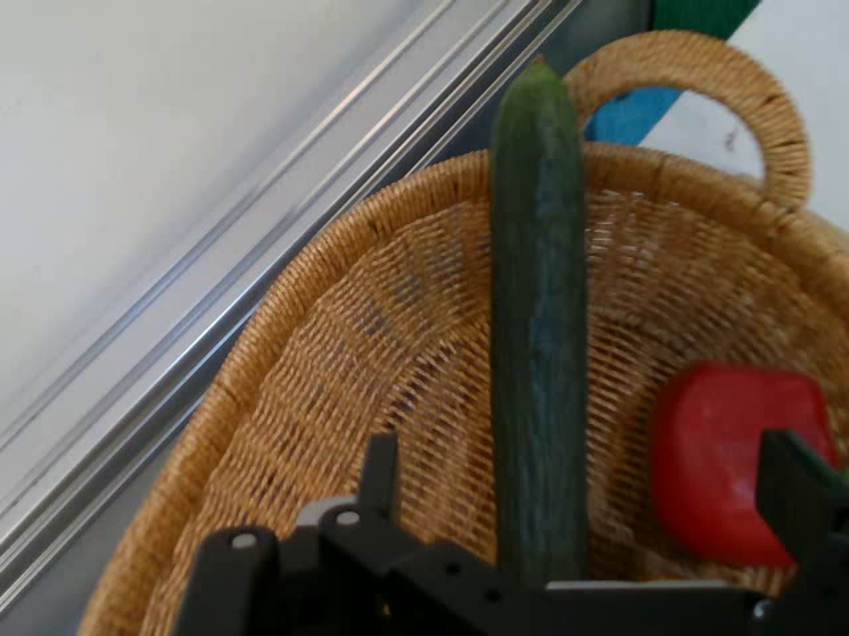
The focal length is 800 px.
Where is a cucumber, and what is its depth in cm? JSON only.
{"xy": [537, 337], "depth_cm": 30.8}
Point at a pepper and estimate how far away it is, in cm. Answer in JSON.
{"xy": [714, 411], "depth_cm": 29.6}
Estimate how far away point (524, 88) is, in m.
0.336
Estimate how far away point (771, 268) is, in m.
0.337
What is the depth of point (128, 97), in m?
0.429
